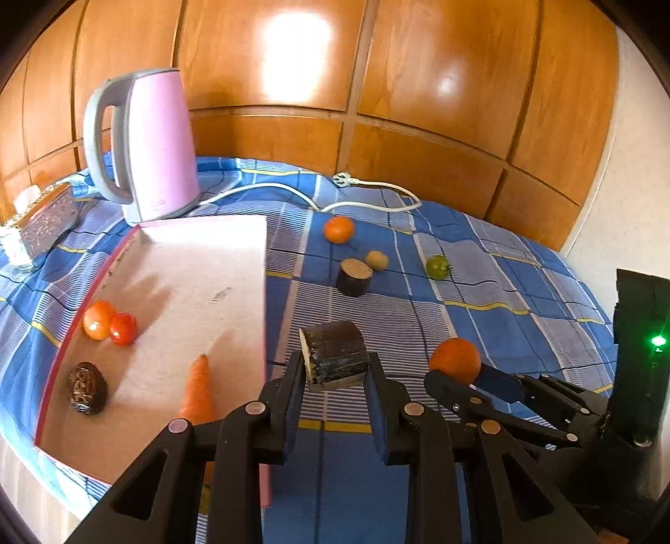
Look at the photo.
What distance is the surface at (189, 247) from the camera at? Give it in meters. Looks like 0.28m.
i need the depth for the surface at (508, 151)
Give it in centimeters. The surface at (508, 151) sits about 43cm away.
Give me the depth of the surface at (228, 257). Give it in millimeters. Close to 278mm.
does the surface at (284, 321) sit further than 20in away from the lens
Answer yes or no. no
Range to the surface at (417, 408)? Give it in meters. Roughly 0.08m from the viewpoint.
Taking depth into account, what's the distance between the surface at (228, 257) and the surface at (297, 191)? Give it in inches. It comes to 9in.
